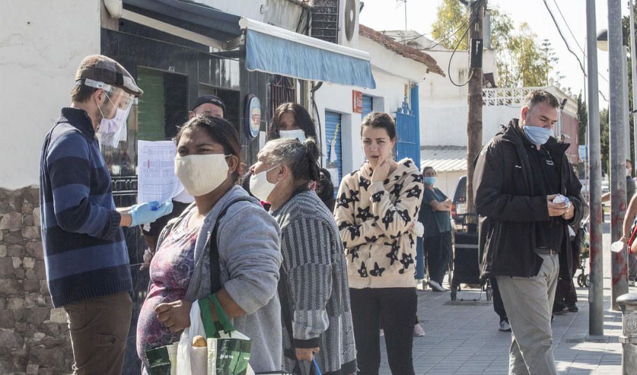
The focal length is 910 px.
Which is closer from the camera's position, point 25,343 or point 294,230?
point 294,230

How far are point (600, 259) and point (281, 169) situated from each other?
6143 millimetres

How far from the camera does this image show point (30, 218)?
7.08 m

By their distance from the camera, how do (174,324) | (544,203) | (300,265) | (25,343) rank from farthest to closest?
(25,343) > (544,203) > (300,265) > (174,324)

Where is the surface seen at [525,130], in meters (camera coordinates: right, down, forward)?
(1.38, -0.38, 6.07)

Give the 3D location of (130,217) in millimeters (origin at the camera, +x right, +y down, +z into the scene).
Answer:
(-970, 154, 4695)

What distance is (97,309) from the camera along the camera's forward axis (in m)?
4.59

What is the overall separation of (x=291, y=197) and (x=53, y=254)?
1244mm

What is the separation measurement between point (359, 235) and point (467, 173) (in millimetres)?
10951

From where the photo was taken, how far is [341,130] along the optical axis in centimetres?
1430

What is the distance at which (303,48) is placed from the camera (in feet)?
27.4

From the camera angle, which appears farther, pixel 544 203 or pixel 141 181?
pixel 141 181

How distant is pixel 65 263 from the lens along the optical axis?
4551 millimetres

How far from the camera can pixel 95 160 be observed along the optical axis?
184 inches

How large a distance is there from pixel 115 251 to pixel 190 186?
139 centimetres

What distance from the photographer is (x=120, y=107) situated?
4.97 m

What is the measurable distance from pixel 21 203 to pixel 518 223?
3.79m

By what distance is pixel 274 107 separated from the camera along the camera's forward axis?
1120 cm

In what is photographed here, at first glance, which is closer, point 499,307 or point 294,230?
point 294,230

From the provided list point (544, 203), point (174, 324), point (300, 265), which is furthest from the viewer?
point (544, 203)

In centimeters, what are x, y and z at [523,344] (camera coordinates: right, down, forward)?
(132, 101, 583)

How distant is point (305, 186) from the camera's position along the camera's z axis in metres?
4.48

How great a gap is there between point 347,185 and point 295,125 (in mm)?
529
